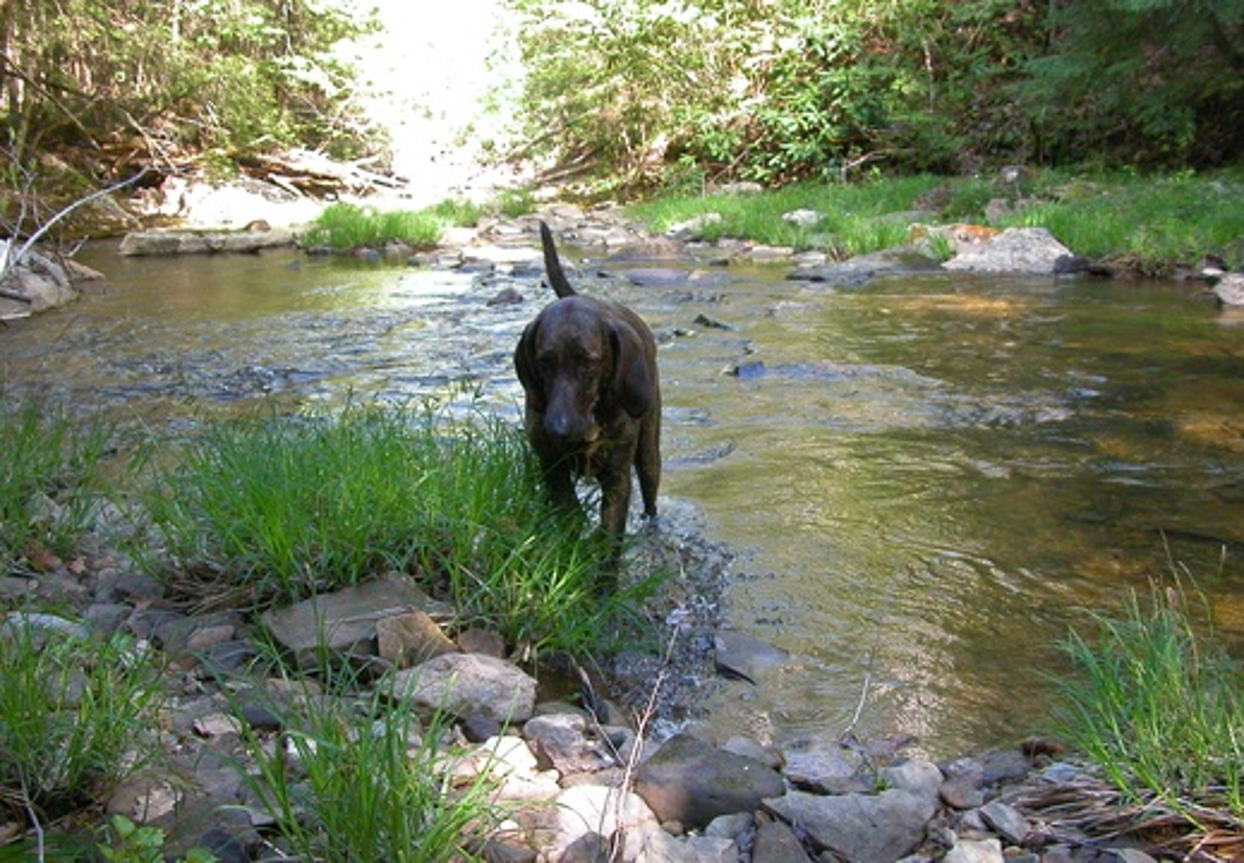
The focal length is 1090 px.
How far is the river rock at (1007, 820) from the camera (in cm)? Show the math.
Edges: (983, 805), (1023, 841)
Physical span: about 12.4 cm
Span in pixels = sqrt((1023 - 983)^2 + (841 - 805)^2) = 54 px
Distance from the camera = focal length * physical span / span in pixels = 1090 * 12.4 / 54 = 250.3 cm
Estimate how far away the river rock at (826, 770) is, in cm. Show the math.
Edges: (781, 769), (871, 780)
Physical span: about 23.0 cm
Span in pixels = sqrt((871 - 781)^2 + (780 - 769)^2) = 91 px
Distance from the camera = focal length * physical span / span in pixels = 1090 * 23.0 / 91 = 275.5 cm
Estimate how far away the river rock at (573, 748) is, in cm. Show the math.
Edges: (522, 728), (613, 763)
Physical span: about 24.9 cm
Span in pixels = sqrt((613 - 522)^2 + (763 - 728)^2) = 97 px
Distance from the camera = focal length * physical span / span in pixels = 1090 * 24.9 / 97 = 279.8 cm
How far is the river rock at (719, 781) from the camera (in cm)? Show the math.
Edges: (640, 765), (758, 809)
Physical span: about 29.9 cm
Span in pixels = sqrt((758 - 640)^2 + (809 - 765)^2) = 126 px
Distance from the camera = focal length * physical span / span in pixels = 1090 * 29.9 / 126 = 258.7 cm
